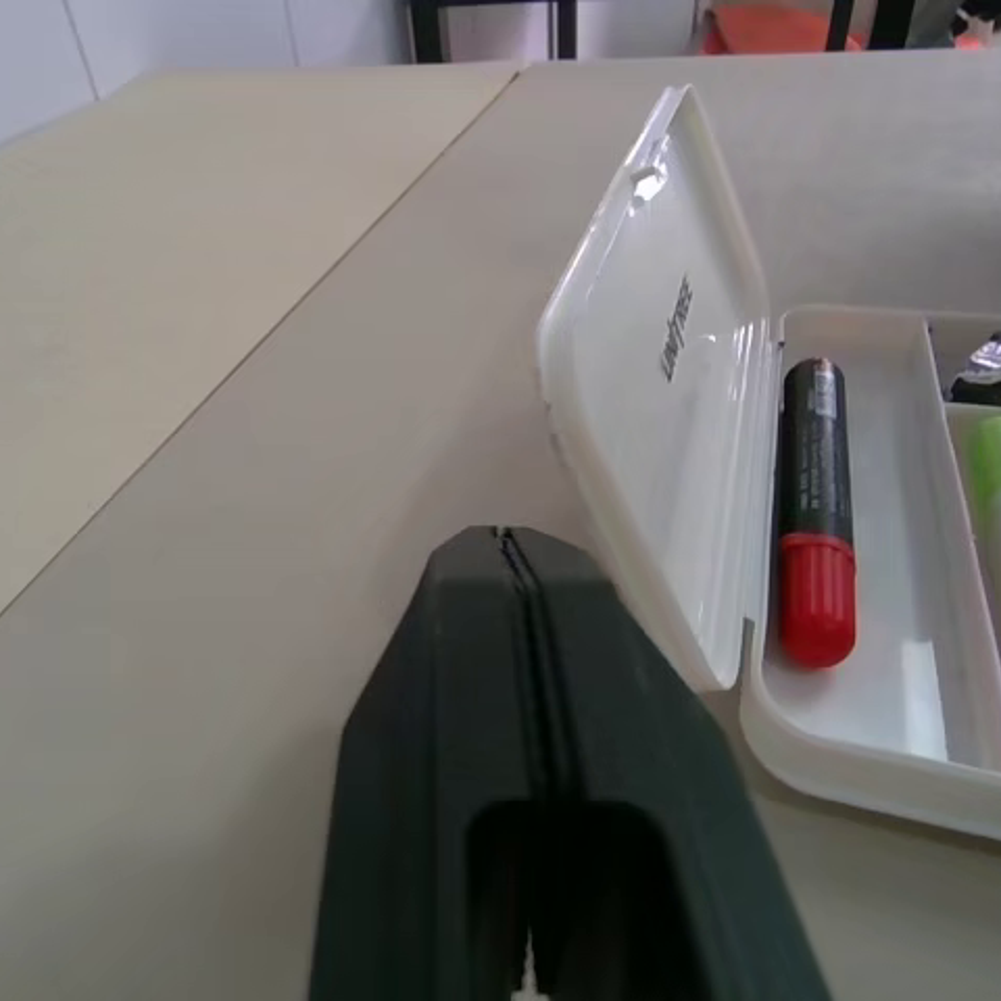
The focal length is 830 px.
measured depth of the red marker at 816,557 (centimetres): 19.3
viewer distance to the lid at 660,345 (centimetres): 18.6
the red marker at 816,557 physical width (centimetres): 1.8
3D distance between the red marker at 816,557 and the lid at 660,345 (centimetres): 6.3
